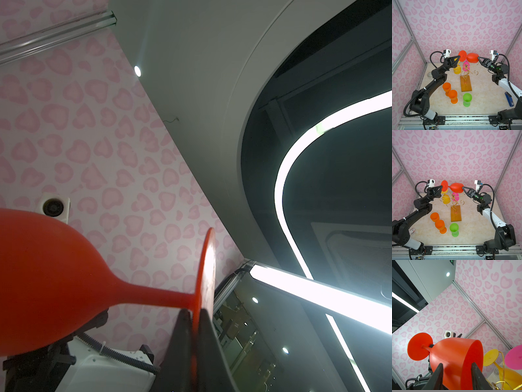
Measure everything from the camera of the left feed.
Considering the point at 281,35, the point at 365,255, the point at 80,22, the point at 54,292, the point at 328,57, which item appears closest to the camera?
the point at 54,292

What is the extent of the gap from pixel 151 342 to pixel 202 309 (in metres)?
0.848

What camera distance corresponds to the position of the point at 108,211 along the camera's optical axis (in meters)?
0.733

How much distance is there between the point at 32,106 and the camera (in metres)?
0.629

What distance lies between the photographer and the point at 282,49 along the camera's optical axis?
143.0 cm

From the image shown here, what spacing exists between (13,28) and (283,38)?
141.4cm

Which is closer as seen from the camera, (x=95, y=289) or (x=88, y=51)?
(x=95, y=289)

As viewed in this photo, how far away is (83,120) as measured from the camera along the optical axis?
2.289 ft

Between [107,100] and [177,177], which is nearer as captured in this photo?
[107,100]

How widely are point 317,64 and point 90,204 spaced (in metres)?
1.939

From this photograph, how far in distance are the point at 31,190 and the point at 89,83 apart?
362mm

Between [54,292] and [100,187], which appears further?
[100,187]

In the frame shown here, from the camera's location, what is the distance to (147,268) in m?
0.794

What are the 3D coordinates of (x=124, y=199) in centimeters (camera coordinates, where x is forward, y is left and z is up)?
(76.3, 25.1, -1.4)

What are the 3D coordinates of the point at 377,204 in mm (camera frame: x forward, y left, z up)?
(1789, -1455, -65)

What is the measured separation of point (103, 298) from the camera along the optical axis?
0.396ft

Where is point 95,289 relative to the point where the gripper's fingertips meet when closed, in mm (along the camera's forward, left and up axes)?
(25, 52, 3)

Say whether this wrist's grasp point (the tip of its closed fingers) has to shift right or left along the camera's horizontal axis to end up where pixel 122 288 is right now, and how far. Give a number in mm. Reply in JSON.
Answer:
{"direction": "left", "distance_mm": 39}

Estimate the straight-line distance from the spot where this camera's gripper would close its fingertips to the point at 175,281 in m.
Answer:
0.798

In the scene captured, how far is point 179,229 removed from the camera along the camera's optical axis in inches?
34.09

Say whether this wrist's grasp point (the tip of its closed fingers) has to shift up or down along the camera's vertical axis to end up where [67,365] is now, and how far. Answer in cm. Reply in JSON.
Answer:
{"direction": "down", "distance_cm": 17.2}

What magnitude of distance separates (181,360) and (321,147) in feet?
7.192

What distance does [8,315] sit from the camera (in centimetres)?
9.9

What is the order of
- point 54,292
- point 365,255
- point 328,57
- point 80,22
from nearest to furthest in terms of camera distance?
point 54,292 < point 80,22 < point 328,57 < point 365,255

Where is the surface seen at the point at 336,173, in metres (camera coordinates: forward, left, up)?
(1.934, -1.216, 0.182)

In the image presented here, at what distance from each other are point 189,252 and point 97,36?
782 millimetres

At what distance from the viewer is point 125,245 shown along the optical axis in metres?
0.760
